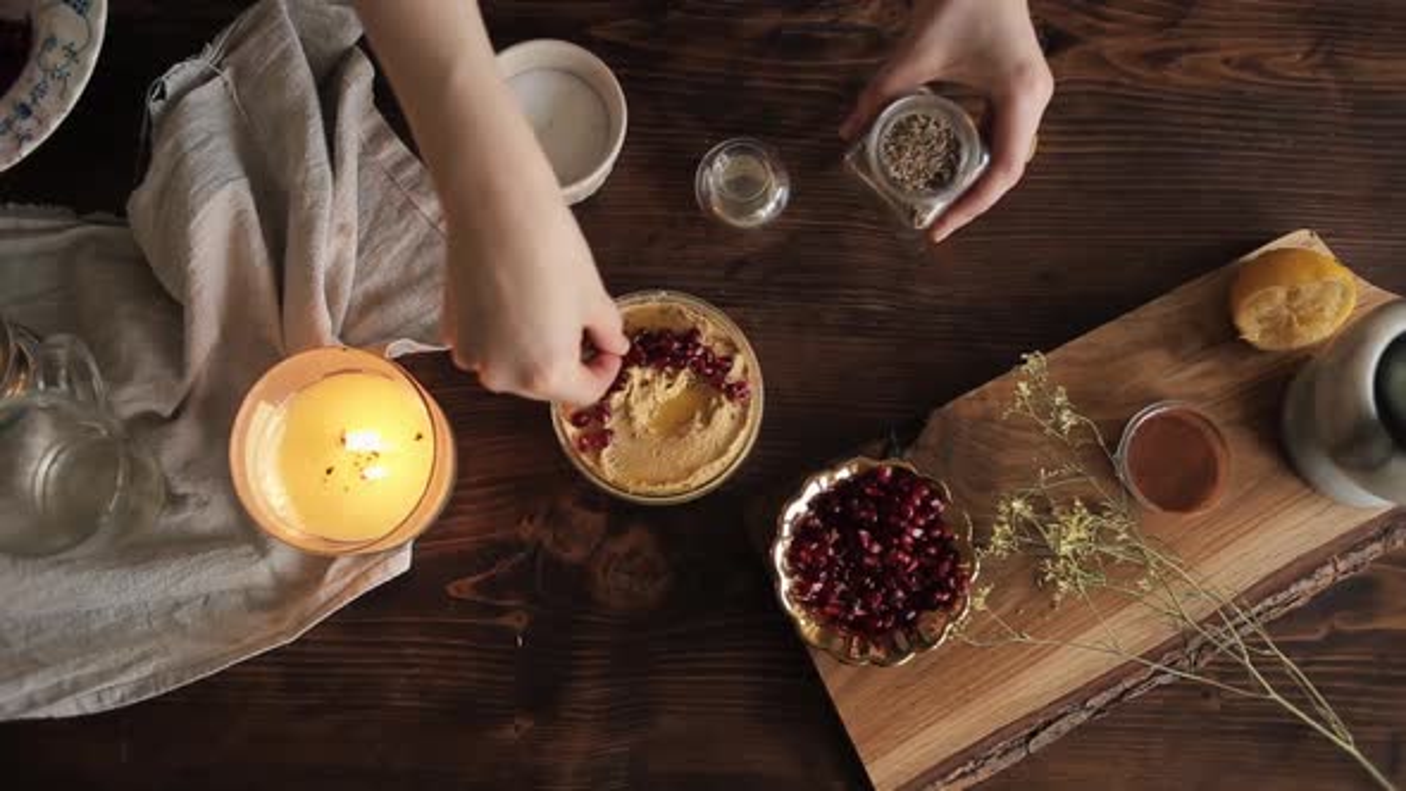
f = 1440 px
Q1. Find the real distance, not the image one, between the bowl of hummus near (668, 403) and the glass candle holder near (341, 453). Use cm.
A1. About 16.1cm.

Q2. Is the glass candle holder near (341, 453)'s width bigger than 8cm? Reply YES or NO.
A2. YES.

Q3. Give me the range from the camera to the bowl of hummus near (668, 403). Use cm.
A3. Somewhere near 72.3cm.

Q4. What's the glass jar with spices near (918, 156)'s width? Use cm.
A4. About 6.1cm across.

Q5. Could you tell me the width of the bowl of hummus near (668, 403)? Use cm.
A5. That'd be about 10.6cm.

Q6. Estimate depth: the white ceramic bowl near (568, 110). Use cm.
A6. 74.7cm, roughly.

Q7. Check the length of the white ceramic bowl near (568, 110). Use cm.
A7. 8.1cm, roughly.

